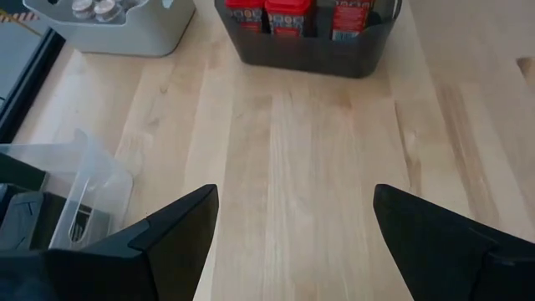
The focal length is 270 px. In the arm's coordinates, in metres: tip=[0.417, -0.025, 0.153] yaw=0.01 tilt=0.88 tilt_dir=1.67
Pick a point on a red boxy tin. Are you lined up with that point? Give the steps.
Red boxy tin: at (282, 19)
Going straight down, the gripper lands at: (301, 260)
Offset right in the image ≈ -0.005 m
Offset up in the image ≈ 0.228 m
Image right, in the arm's axes = (cos(yaw), sin(yaw)) = (cos(0.01), sin(0.01)) = (1.000, 0.010)
Image up, in the arm's axes = (-sin(yaw), cos(yaw)) = (-0.010, 1.000)
Move = offset right * image right + offset up * image up = -0.005 * (1.000, 0.010) + 0.228 * (-0.010, 1.000) = (-0.007, 0.228) m
New position = tip + move = (0.417, -0.025) + (-0.007, 0.228) = (0.410, 0.203) m
Distance to move = sqrt((-0.007)^2 + 0.228^2) = 0.228 m
Lined up (within 0.02 m)? 0.228 >= 0.02, so no
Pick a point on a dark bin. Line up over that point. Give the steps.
Dark bin: at (316, 54)
Going straight down, the gripper lands at: (301, 260)
Offset right in the image ≈ 0.030 m
Offset up in the image ≈ 0.214 m
Image right, in the arm's axes = (cos(yaw), sin(yaw)) = (cos(0.01), sin(0.01)) = (1.000, 0.010)
Image up, in the arm's axes = (-sin(yaw), cos(yaw)) = (-0.010, 1.000)
Move = offset right * image right + offset up * image up = 0.030 * (1.000, 0.010) + 0.214 * (-0.010, 1.000) = (0.028, 0.214) m
New position = tip + move = (0.417, -0.025) + (0.028, 0.214) = (0.445, 0.189) m
Distance to move = sqrt(0.028^2 + 0.214^2) = 0.216 m
Lined up already (within 0.02 m)? 0.216 >= 0.02, so no
